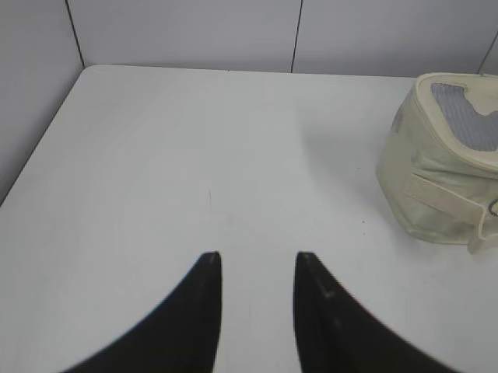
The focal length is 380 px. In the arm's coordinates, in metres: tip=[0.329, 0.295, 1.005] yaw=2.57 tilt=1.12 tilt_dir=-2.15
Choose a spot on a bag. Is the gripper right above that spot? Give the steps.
Bag: pixel (436, 186)
Where the gripper would land: below the image
Error right in the image ≈ 0.191 m
Error up in the image ≈ 0.205 m
Image right, in the arm's axes = (cos(yaw), sin(yaw)) = (cos(2.57), sin(2.57)) = (-0.841, 0.541)
Image up, in the arm's axes = (-sin(yaw), cos(yaw)) = (-0.541, -0.841)
Move = error right · image right + error up · image up = 0.191 · (-0.841, 0.541) + 0.205 · (-0.541, -0.841) = (-0.272, -0.069) m
Goal = tip + move = (0.329, 0.295) + (-0.272, -0.069) = (0.057, 0.226) m
Length of the move = √((-0.272)² + (-0.069)²) = 0.281 m
Lined up (within 0.02 m)? 0.281 ≥ 0.02, so no
